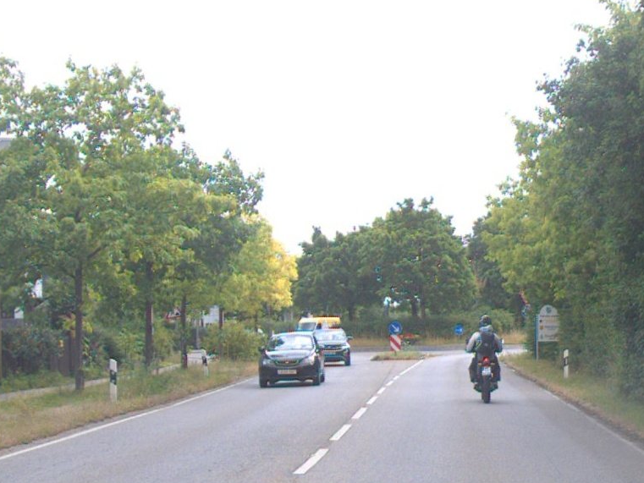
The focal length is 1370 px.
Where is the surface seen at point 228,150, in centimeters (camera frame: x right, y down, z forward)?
(-279, -263, 4260)

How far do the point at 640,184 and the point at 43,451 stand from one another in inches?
403

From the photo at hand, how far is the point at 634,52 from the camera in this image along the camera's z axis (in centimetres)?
1764

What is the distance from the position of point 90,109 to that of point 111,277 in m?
7.46

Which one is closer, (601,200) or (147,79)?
(601,200)

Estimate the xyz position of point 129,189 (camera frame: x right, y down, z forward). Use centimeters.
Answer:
(-436, -110, 3196)

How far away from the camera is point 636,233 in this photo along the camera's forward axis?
23.6 metres

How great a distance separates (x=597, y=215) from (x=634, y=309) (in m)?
1.82

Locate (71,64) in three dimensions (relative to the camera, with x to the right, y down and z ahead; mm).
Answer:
(-5984, -4050, 34229)

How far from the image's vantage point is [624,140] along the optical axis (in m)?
21.0

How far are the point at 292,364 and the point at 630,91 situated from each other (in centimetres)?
1900

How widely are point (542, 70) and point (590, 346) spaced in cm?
2169

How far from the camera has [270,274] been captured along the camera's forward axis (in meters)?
60.1

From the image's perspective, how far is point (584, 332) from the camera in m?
45.0

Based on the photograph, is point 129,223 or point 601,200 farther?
point 129,223

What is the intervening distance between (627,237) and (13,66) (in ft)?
53.8

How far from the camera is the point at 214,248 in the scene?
42858mm

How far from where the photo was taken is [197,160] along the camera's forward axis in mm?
42579

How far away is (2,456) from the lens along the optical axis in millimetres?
18197

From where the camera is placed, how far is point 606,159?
68.9ft
